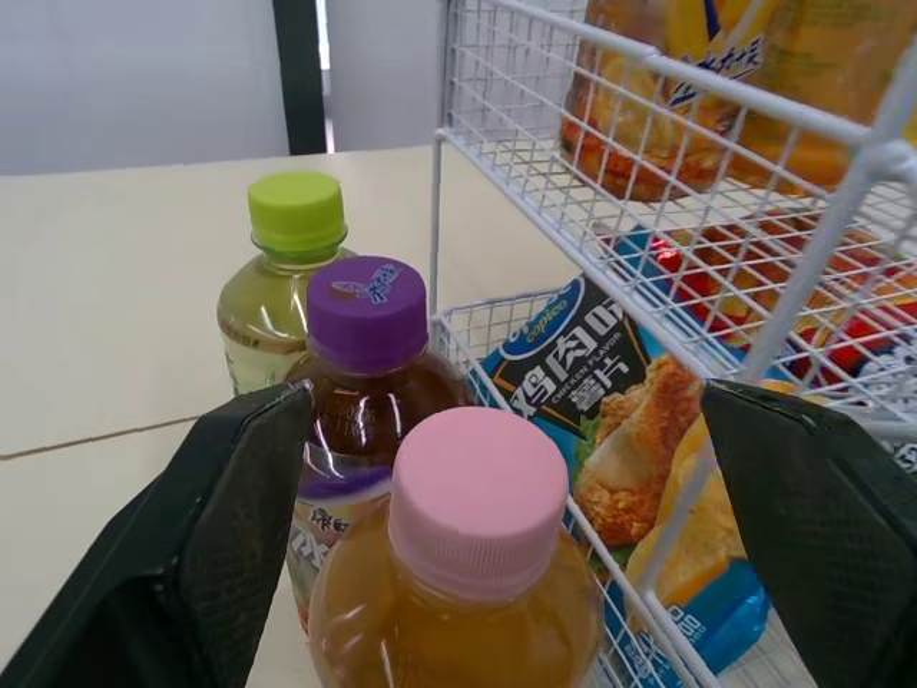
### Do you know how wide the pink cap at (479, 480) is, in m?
0.027

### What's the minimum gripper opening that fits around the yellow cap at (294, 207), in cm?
2.8

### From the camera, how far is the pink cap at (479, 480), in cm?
9.0

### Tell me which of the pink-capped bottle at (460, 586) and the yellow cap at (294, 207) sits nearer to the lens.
pink-capped bottle

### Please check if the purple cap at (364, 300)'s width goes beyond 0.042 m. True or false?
False.

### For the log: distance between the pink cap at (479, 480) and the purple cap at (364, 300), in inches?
2.3

